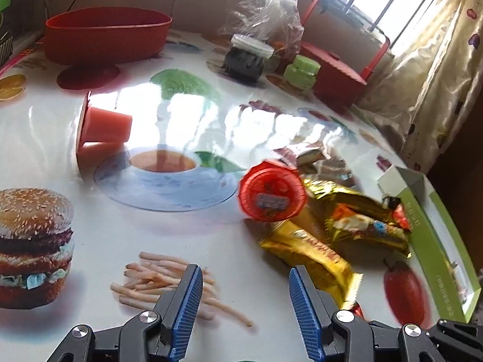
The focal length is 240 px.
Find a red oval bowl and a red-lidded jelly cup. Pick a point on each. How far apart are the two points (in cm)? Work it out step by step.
Red oval bowl: pixel (90, 36), depth ≈ 18.3 cm
Red-lidded jelly cup: pixel (272, 193), depth ≈ 16.1 cm
Difference in the image plane ≈ 28.9 cm
Depth difference = 18.3 - 16.1 = 2.2 cm
Distance = sqrt(difference in the image plane^2 + depth difference^2) = sqrt(28.9^2 + 2.2^2) = 29.0 cm
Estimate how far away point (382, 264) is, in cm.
21.0
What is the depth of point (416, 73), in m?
0.588
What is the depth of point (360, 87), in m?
0.449
